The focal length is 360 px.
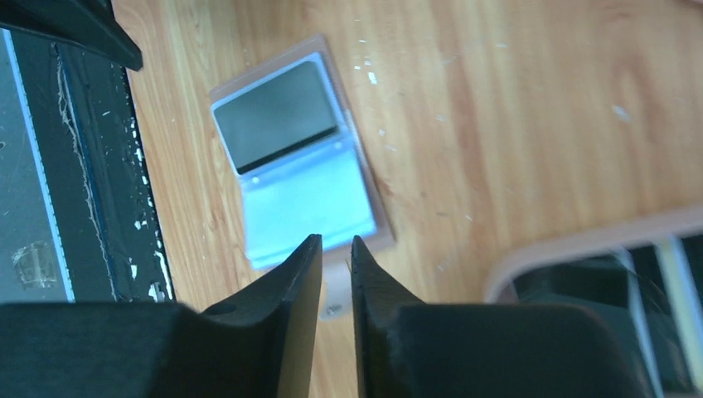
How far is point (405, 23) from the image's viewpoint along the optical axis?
0.238 metres

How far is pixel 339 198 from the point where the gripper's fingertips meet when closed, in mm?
101

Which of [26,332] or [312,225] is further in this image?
[312,225]

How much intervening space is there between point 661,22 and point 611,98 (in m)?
0.045

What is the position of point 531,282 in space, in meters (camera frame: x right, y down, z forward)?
(0.103, 0.048, 0.200)

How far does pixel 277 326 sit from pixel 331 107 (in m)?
0.203

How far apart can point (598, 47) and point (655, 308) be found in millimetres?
149

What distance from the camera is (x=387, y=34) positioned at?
0.242 metres

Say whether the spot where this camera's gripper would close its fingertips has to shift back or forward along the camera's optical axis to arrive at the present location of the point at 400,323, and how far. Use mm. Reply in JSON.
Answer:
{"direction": "back", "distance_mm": 116}

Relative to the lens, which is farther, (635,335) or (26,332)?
(635,335)

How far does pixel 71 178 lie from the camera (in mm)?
335

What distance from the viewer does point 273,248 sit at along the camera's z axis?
0.839 feet

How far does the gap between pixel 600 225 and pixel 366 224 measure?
0.143 m

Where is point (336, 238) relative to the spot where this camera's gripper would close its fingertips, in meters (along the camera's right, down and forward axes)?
(-0.003, 0.009, 0.101)

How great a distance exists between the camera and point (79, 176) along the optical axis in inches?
13.08

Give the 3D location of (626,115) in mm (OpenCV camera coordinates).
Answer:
(163, -48, 207)

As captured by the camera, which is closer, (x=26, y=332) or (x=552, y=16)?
(x=26, y=332)

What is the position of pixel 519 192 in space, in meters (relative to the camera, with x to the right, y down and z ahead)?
(0.109, -0.003, 0.227)

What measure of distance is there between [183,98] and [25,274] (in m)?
0.267

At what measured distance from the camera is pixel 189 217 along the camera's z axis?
30.4 centimetres

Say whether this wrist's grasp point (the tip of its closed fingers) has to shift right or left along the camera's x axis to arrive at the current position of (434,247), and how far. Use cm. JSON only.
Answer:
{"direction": "right", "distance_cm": 6.6}

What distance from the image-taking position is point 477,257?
239 millimetres

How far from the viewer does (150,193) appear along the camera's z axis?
1.036ft

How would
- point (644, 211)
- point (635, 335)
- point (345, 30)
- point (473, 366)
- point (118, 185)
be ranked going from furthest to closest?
point (118, 185) → point (345, 30) → point (644, 211) → point (635, 335) → point (473, 366)

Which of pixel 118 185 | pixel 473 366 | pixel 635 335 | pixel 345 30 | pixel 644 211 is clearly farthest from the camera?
pixel 118 185

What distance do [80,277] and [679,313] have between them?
46.4 centimetres

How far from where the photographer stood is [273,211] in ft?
0.865
